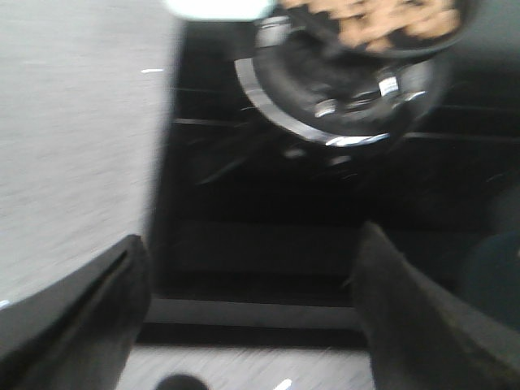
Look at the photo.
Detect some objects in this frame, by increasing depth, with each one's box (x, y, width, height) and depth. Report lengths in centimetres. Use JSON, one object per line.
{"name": "black frying pan", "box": [287, 0, 194, 58], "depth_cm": 29.0}
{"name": "black gas stove", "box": [149, 13, 371, 316], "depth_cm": 32.3}

